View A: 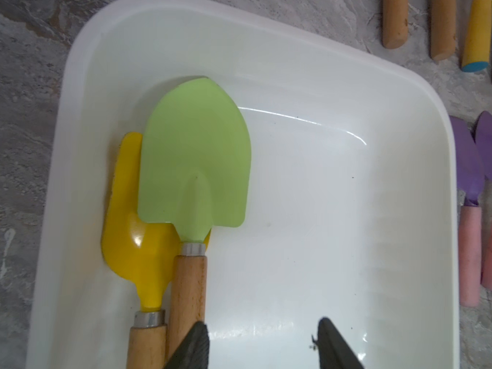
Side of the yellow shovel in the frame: left.
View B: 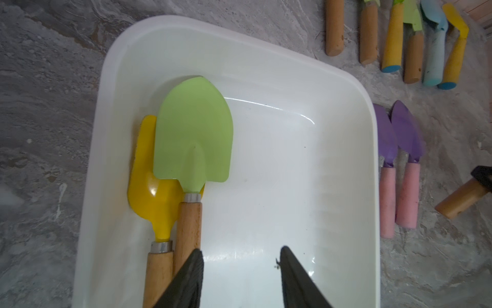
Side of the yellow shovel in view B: left.
